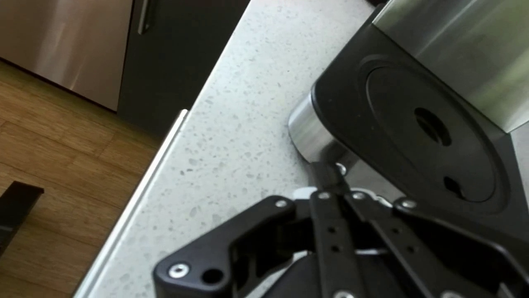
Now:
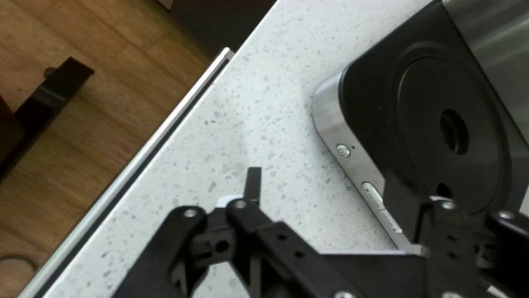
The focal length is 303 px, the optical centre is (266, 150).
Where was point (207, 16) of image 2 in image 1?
[155, 108]
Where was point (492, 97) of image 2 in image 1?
[448, 91]
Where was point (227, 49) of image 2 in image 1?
[185, 110]
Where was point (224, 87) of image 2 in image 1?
[193, 133]
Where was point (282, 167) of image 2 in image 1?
hidden
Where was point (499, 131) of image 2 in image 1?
[468, 119]
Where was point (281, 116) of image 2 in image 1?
[261, 150]
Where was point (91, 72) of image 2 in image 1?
[41, 191]
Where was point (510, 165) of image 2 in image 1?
[492, 147]
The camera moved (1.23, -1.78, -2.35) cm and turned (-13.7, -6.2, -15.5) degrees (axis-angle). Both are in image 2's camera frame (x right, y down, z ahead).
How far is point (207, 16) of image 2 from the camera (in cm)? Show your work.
Match in image 1: (155, 108)
Lens distortion: small
With the camera's turn undone = (155, 108) rotated by (13.7, 6.2, 15.5) degrees = (210, 8)
Parallax in y = 8 − 16 = -8 px, too small to triangulate
Depth ≈ 99.9 cm
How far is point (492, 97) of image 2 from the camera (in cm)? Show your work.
Match in image 1: (448, 91)
Lens distortion: small
With the camera's turn undone = (448, 91) rotated by (13.7, 6.2, 15.5) degrees = (530, 69)
Parallax in x = 530 − 492 = 38 px
Pixels from centre = 530 − 266 = 264 px
Depth = (focal length × move right − pixels from centre × move ahead) / parallax = (303 × 1.23 − 264 × (-2.35)) / 38 = (372.69 − (-620.4)) / 38 = 993.09 / 38 = 26.1 cm
